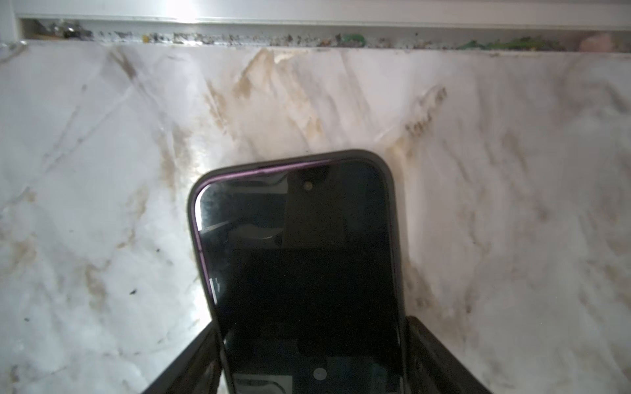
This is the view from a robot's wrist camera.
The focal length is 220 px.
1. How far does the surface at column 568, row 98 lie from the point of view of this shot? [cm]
8 centimeters
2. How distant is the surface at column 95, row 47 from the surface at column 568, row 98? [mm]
180 millimeters
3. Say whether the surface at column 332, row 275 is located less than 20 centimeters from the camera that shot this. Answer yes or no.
yes
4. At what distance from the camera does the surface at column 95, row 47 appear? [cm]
8 centimeters
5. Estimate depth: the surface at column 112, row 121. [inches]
3 inches
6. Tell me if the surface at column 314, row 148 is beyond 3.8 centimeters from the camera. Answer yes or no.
yes
